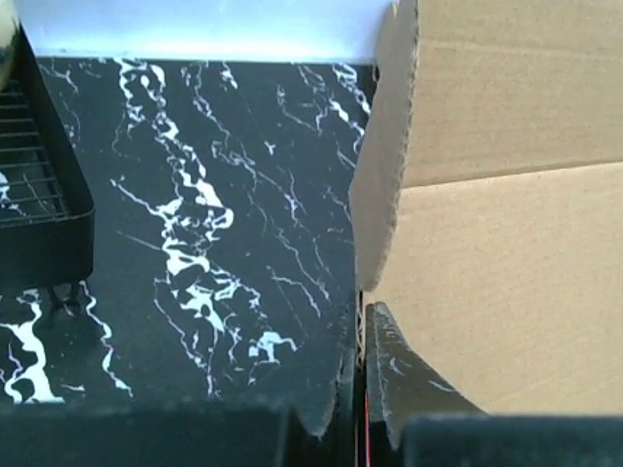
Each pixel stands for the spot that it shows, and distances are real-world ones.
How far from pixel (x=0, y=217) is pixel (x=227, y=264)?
14.4 centimetres
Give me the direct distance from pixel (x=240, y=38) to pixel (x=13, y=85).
22.0 centimetres
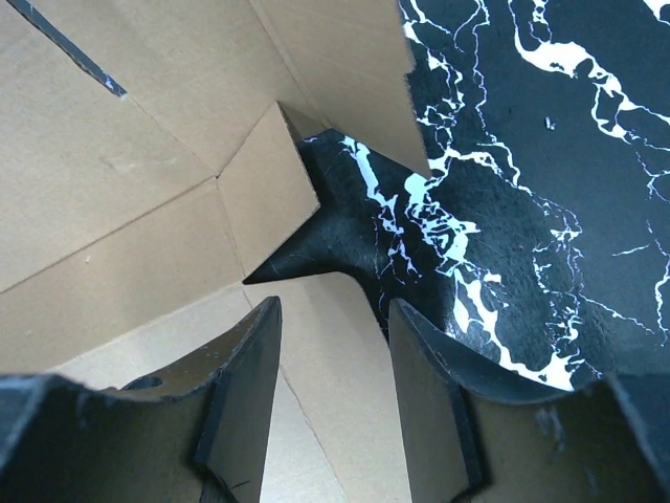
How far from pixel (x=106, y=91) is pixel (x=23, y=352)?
16.7 centimetres
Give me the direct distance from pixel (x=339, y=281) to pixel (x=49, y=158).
13.5 centimetres
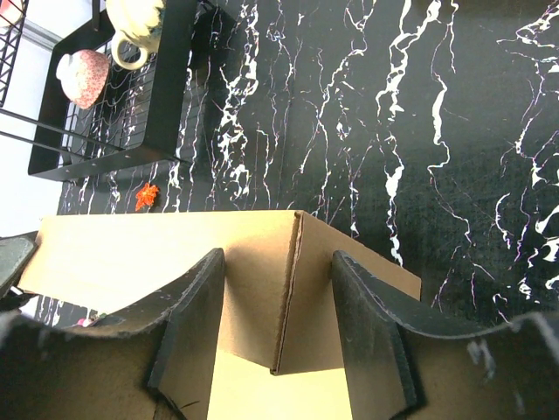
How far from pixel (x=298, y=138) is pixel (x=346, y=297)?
27.9 centimetres
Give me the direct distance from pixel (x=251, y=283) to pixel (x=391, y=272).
11.2 centimetres
